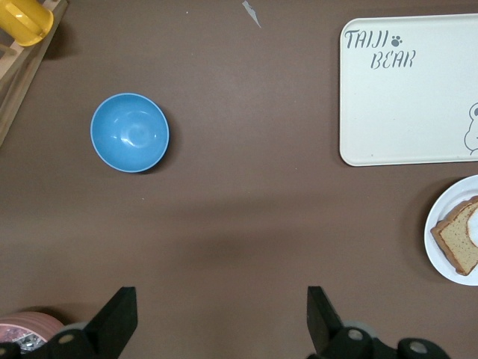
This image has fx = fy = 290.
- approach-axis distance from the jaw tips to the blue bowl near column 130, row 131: 37.9 cm
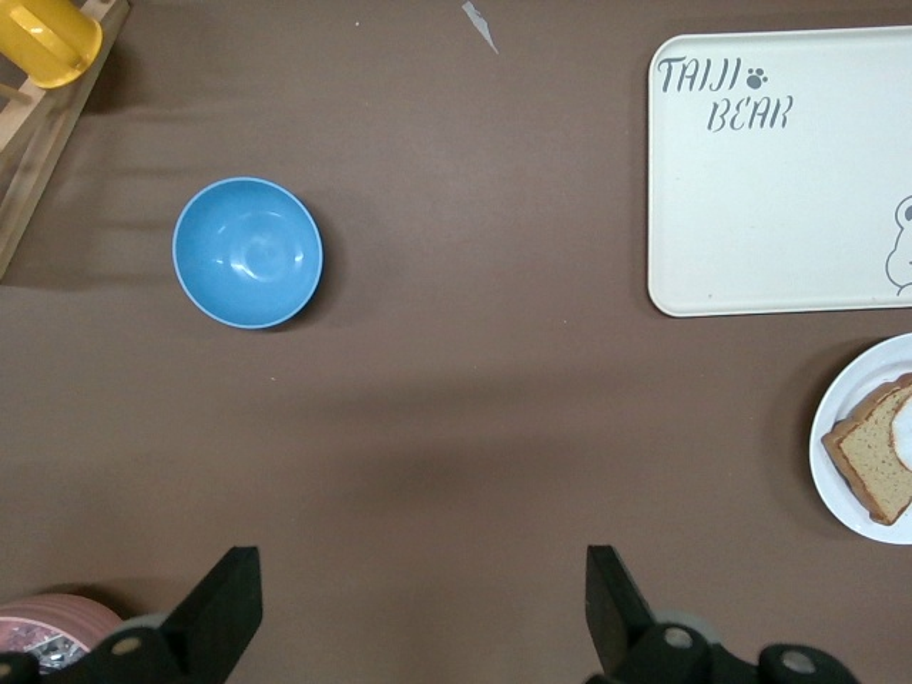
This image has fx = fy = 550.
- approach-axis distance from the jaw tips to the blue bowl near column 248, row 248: 37.8 cm
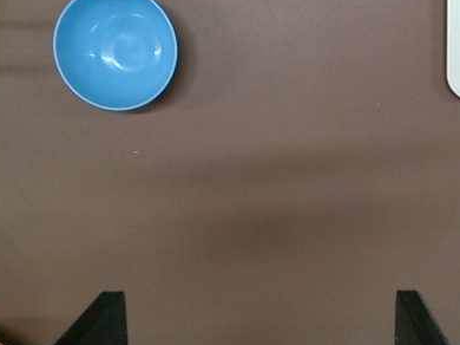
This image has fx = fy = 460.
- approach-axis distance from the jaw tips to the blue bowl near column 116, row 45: 37.8 cm
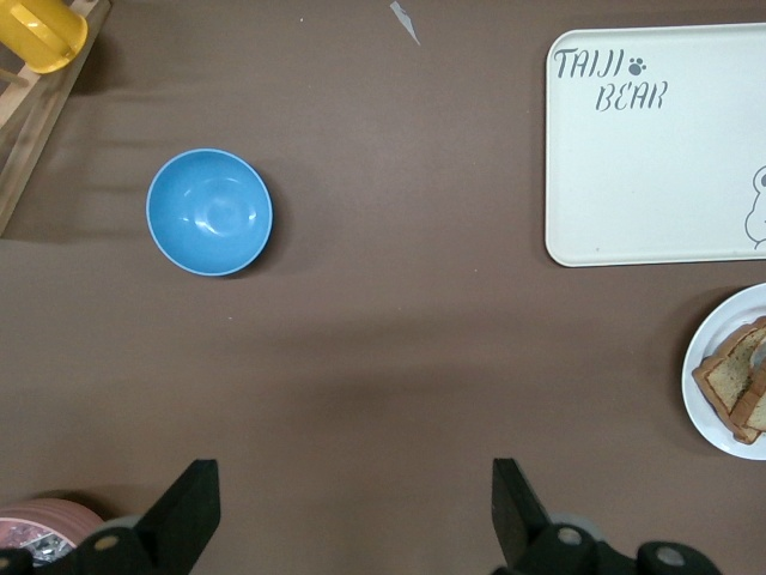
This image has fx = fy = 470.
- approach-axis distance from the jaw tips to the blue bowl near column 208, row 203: 37.6 cm
